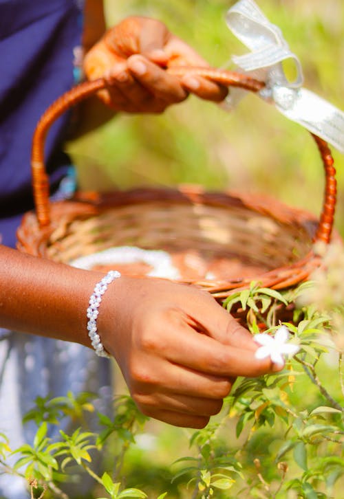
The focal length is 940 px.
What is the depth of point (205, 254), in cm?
91.7
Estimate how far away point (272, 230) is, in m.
0.878
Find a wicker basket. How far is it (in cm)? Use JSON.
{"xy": [180, 218], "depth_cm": 92.9}
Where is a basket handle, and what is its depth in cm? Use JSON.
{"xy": [179, 70], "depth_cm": 75.0}
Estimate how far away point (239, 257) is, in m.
0.907
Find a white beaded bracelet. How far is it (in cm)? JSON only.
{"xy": [95, 311], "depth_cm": 58.6}
